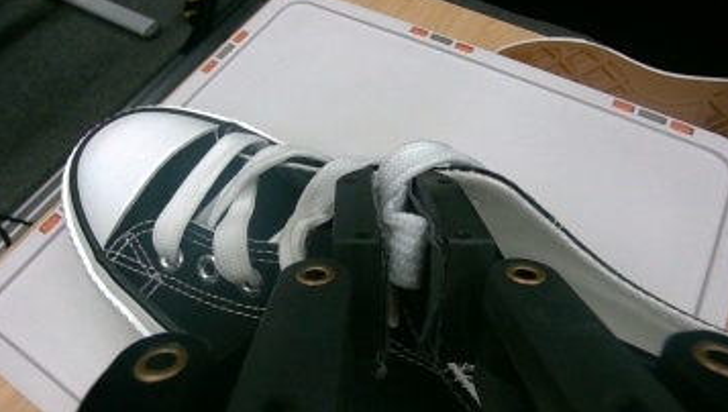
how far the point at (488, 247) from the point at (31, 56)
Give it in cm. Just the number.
184.9
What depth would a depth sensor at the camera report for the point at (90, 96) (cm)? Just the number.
136.7
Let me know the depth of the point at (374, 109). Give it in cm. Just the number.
22.2
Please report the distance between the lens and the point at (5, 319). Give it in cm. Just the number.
17.4
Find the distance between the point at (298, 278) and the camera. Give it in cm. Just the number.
7.6
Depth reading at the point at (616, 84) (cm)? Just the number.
36.9
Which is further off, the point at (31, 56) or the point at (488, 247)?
point at (31, 56)
